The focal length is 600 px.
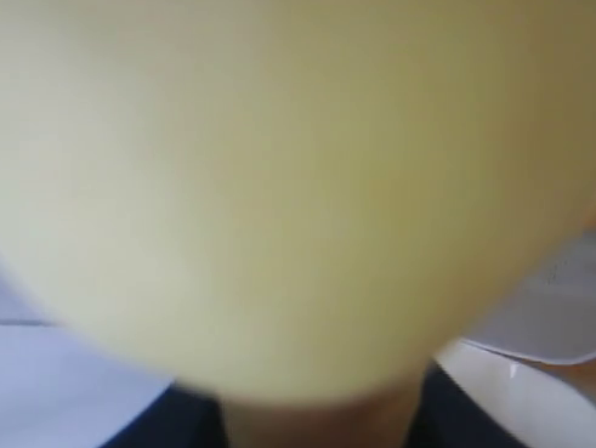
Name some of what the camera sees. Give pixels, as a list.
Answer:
- long-necked rubber chicken [287, 154]

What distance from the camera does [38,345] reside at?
0.56 m

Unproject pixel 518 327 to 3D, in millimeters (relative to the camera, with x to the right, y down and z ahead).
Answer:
(119, 55, 322)

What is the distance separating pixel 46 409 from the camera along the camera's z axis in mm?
557

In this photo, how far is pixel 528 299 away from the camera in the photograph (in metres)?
0.38

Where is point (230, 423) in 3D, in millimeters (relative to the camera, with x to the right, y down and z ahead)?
(-9, 26, 80)

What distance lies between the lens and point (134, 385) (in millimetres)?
589

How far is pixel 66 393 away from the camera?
56.4 cm

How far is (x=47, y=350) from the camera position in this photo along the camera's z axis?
55.8 centimetres

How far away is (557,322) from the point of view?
1.059ft

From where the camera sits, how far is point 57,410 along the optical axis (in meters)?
0.56
